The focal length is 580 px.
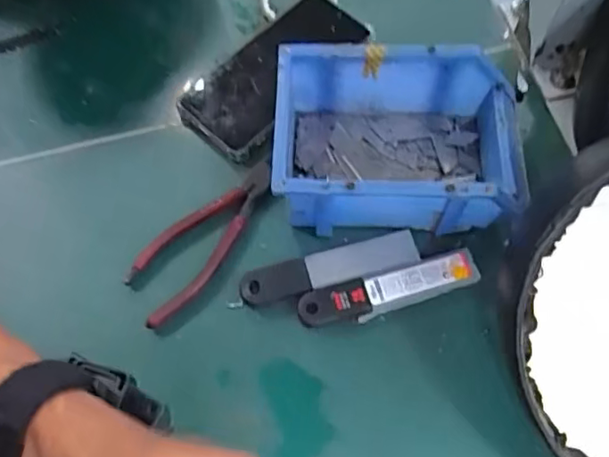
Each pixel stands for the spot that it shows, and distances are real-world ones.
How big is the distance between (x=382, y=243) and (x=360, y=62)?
0.437ft

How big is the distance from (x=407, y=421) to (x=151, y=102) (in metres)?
0.328

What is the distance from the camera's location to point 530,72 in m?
0.478

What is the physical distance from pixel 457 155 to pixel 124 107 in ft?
0.918

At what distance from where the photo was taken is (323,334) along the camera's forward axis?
40.3 centimetres

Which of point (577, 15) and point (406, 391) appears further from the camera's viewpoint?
point (577, 15)

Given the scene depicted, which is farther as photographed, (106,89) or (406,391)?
(106,89)

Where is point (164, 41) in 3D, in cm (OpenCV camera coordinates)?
(-12.4, -16.5, 51.5)

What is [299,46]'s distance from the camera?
0.412m

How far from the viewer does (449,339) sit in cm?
39.8

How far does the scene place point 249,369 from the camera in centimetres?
40.0

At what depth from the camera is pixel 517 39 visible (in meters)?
0.493

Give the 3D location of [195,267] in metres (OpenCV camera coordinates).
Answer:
(-0.081, 0.029, 0.430)

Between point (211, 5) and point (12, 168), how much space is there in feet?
0.753

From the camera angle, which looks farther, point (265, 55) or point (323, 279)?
point (265, 55)

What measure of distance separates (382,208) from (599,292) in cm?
14.2

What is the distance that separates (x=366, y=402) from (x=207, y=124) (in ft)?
0.814

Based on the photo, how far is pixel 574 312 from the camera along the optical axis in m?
0.334

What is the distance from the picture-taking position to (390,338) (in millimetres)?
400

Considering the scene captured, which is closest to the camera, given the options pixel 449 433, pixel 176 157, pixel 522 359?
pixel 522 359

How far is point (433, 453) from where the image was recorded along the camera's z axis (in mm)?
379

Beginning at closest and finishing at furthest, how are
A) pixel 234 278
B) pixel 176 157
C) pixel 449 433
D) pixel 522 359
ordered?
pixel 522 359 < pixel 449 433 < pixel 234 278 < pixel 176 157

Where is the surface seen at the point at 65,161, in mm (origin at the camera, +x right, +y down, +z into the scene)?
(-196, -55, 477)
